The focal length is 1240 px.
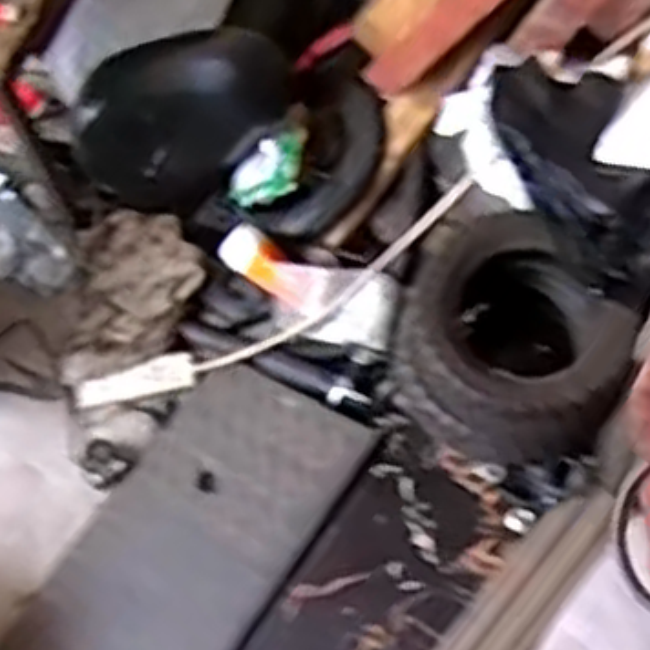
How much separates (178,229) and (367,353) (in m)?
0.299

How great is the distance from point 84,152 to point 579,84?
63.1 cm

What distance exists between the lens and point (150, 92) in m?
1.497

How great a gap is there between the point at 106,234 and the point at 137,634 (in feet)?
1.701

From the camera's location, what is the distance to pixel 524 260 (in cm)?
143.6

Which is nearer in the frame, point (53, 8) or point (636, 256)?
point (636, 256)

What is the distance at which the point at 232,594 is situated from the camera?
1.421m

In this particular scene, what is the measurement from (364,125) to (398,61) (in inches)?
3.70

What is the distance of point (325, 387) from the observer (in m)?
1.536

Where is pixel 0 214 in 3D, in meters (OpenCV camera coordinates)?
(-0.432, -0.149, 1.683)

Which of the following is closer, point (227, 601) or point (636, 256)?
point (636, 256)

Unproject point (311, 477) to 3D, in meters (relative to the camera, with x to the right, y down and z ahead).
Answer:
(-0.015, 0.176, 1.455)

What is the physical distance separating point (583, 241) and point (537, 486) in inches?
11.52

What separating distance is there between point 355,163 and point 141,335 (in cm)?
34.7

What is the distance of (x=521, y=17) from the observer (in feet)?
4.842

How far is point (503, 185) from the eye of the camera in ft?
4.714

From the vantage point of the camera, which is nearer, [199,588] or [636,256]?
[636,256]

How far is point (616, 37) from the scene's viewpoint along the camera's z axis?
144.7 cm

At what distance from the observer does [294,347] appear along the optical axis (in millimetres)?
1571

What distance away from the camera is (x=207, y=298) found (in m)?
1.595

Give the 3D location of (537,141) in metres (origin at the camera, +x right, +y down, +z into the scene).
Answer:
(0.232, -0.200, 1.326)
